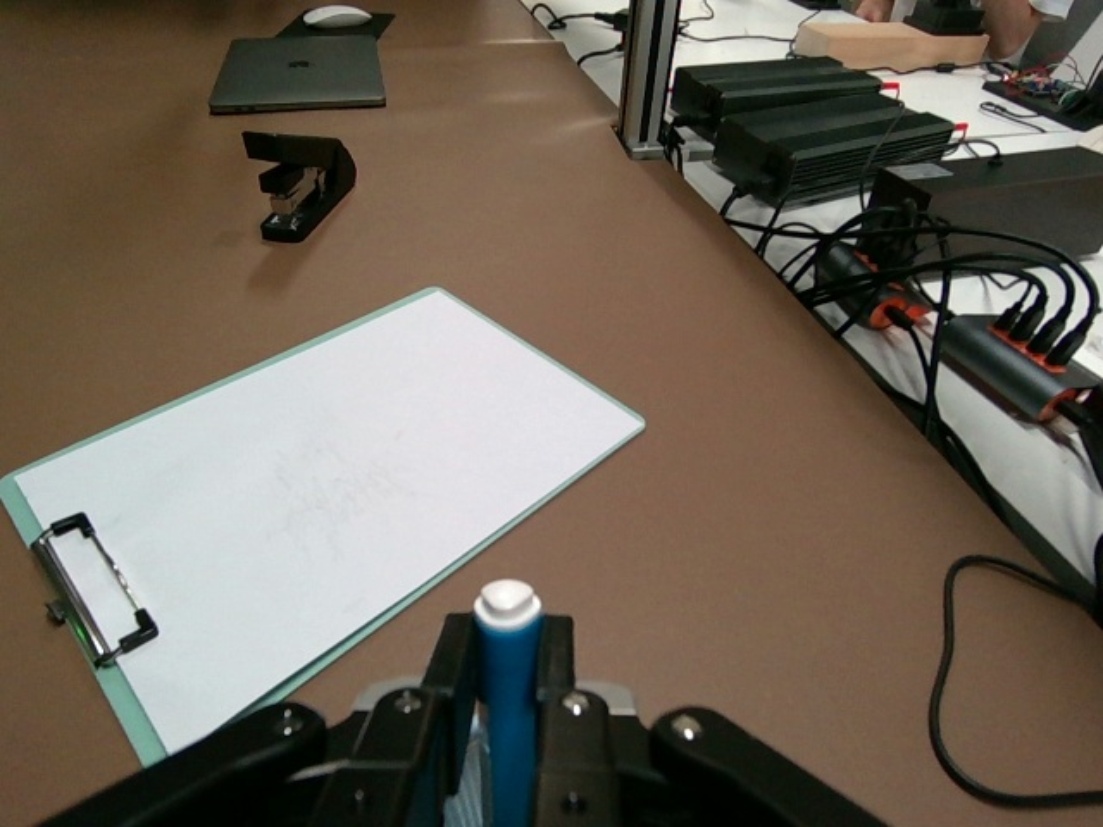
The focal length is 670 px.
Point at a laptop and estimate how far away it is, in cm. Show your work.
Pixel: (269, 73)
Edges: (218, 77), (380, 69)
Span in pixels = √((380 − 218)² + (77 − 69)²) = 162 px
True span ≈ 21.2 cm
Depth = focal length × true span / span in pixels = 670 × 21.2 / 162 = 87.7 cm
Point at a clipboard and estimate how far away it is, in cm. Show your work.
Pixel: (278, 509)
Edges: (68, 625), (567, 370)
Span in pixels = √((567 − 68)² + (625 − 370)²) = 560 px
True span ≈ 30.8 cm
Depth = focal length × true span / span in pixels = 670 × 30.8 / 560 = 36.9 cm
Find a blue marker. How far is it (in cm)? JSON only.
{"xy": [507, 607], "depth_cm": 14.8}
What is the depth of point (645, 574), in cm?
34.3
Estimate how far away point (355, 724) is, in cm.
12.1
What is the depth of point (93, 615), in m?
0.306
